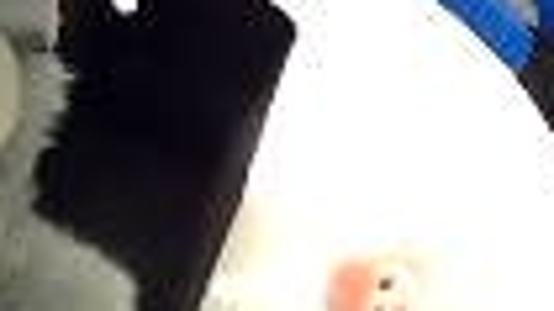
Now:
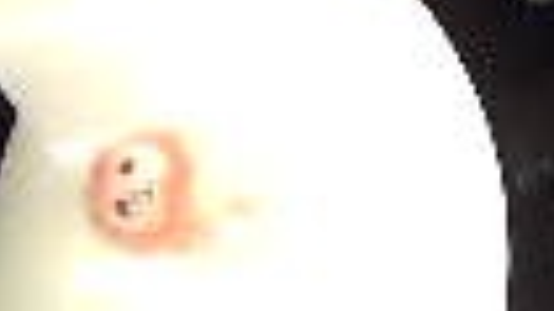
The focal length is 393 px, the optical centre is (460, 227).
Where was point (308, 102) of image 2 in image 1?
[487, 231]
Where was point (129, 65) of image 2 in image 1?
[355, 173]
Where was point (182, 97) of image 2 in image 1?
[399, 213]
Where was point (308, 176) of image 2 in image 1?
[486, 293]
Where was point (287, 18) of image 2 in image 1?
[473, 153]
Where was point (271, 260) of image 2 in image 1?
out of view
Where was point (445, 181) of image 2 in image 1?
out of view
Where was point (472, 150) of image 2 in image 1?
out of view
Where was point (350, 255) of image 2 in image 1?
out of view
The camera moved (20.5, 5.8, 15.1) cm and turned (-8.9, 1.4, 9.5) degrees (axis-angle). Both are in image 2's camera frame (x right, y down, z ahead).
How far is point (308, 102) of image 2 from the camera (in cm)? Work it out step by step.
Match in image 1: (487, 231)
Lens distortion: too large to triangulate
Estimated depth ≈ 45.0 cm
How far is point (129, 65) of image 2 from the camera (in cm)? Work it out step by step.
Match in image 1: (355, 173)
Lens distortion: too large to triangulate
Estimated depth ≈ 33.7 cm
